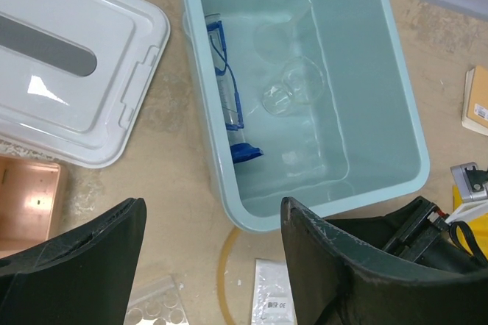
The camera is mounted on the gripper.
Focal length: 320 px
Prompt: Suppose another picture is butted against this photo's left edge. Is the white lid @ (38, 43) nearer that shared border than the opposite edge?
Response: yes

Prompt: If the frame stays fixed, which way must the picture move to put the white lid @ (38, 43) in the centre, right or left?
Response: right

